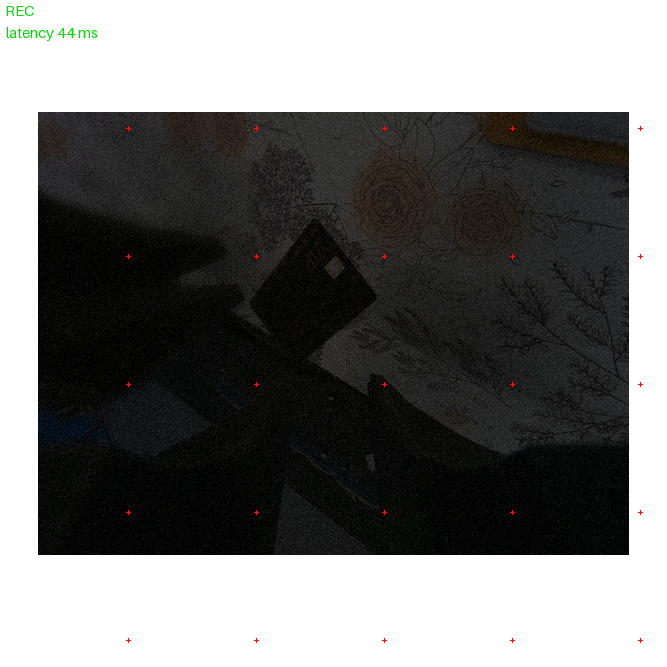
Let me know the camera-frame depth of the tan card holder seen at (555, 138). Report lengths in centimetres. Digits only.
11.6
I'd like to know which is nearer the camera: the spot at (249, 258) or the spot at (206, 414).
spot at (249, 258)
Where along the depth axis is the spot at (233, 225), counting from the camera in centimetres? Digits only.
22.6
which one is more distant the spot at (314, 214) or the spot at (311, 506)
spot at (311, 506)
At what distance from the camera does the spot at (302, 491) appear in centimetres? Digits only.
30.1
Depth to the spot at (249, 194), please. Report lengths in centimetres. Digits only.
20.9
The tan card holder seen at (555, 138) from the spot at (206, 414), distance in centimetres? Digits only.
33.1
